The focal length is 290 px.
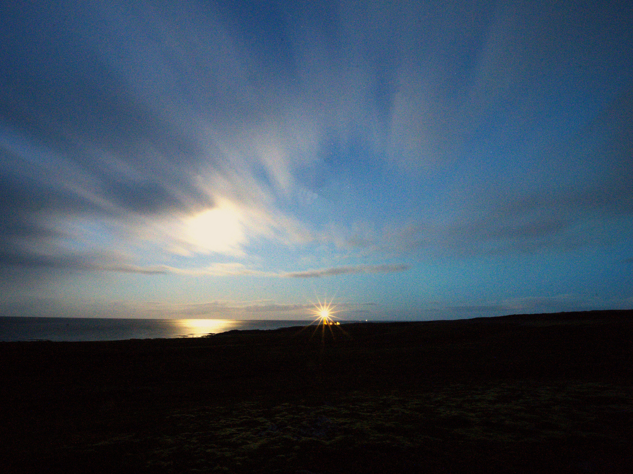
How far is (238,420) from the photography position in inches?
410

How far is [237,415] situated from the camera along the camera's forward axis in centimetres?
1100

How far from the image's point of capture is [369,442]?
7963 mm

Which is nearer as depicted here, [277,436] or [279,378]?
[277,436]

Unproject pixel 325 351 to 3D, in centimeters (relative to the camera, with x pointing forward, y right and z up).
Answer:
(2975, 92, -1189)

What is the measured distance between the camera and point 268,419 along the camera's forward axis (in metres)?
10.4

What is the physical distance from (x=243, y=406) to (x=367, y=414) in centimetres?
539

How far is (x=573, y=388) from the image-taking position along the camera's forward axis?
13.9m

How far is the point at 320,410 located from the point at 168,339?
1726 inches

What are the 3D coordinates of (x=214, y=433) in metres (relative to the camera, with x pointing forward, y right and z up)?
(9.00, -3.18, -6.18)

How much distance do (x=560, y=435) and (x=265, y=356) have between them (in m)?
22.8

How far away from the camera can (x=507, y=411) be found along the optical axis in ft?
34.8

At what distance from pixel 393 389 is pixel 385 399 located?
2483 millimetres

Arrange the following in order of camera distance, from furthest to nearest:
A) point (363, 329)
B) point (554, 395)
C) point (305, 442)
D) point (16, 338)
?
1. point (16, 338)
2. point (363, 329)
3. point (554, 395)
4. point (305, 442)

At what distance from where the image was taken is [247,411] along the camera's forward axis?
38.4 feet

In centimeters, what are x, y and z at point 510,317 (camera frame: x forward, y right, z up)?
(5451, 3528, -1508)

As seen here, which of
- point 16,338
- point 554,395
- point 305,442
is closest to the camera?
point 305,442

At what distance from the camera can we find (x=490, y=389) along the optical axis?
47.1 feet

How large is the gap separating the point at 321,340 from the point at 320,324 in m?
35.7

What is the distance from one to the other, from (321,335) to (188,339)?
21061 mm

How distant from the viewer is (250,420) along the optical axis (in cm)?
1038

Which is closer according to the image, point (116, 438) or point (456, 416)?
point (116, 438)

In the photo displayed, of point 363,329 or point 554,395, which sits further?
point 363,329
